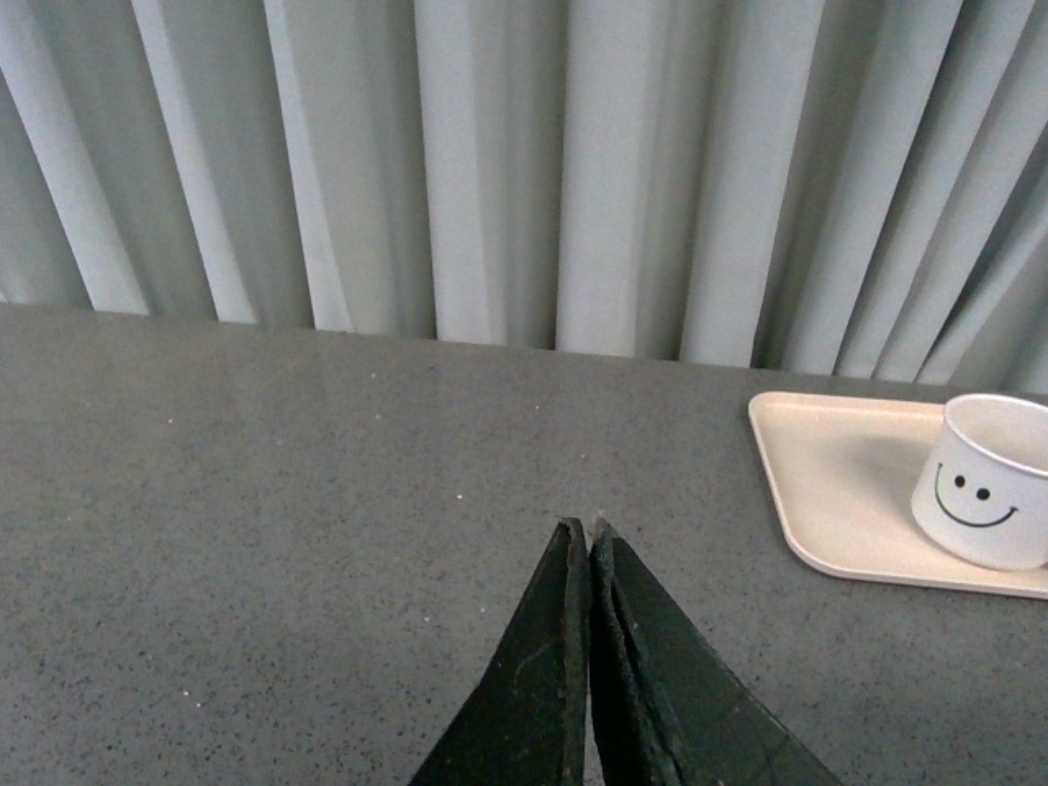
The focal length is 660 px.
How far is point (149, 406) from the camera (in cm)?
58.0
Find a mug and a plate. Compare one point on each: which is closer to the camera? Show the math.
Mug: at (980, 495), depth ≈ 40.6 cm
Plate: at (842, 459), depth ≈ 52.8 cm
Depths: 40.6 < 52.8
Closer: mug
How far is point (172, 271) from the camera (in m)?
0.731
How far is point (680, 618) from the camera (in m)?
0.077
